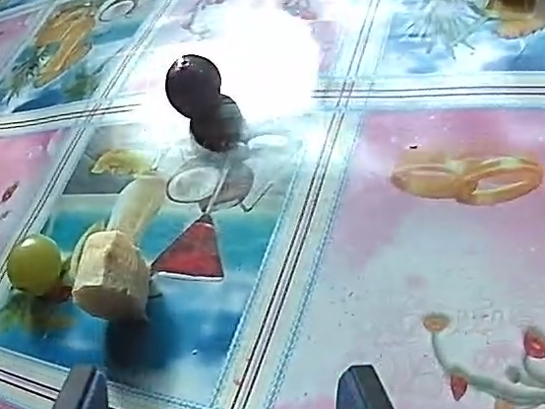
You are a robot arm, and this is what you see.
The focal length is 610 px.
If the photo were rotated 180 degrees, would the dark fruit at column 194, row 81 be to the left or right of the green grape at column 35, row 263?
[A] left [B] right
[A]
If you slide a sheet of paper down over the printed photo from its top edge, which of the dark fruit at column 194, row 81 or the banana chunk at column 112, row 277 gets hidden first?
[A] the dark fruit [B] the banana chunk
[A]
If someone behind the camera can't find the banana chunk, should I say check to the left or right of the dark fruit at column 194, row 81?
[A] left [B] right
[A]
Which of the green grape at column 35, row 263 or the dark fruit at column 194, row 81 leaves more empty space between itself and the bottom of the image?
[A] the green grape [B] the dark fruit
[B]
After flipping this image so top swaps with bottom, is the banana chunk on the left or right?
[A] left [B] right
[A]
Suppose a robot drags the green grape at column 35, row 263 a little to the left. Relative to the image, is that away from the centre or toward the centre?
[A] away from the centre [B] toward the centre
[A]
